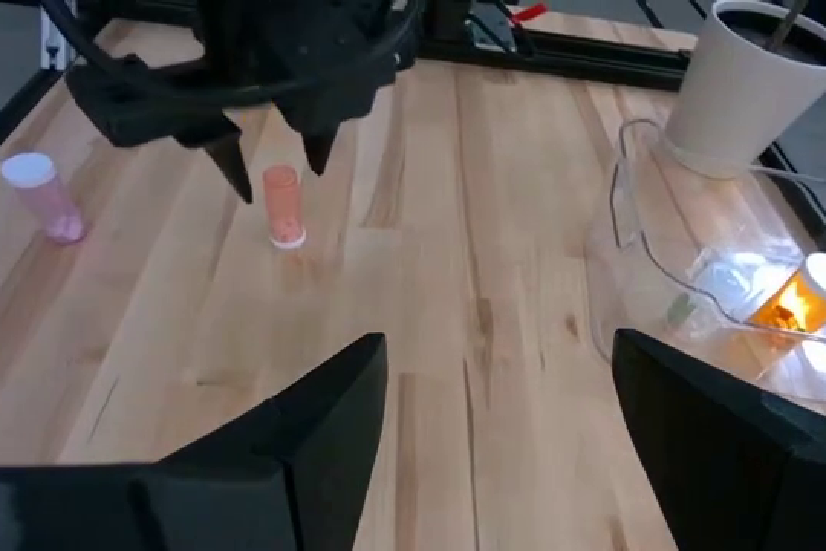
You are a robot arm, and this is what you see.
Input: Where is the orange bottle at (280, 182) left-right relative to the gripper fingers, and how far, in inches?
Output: Left: 5 in.
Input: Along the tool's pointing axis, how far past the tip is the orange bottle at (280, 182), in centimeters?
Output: 24 cm.
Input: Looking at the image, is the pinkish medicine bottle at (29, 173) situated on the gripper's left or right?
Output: Left.
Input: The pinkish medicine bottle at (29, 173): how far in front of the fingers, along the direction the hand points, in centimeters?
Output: 21 cm.
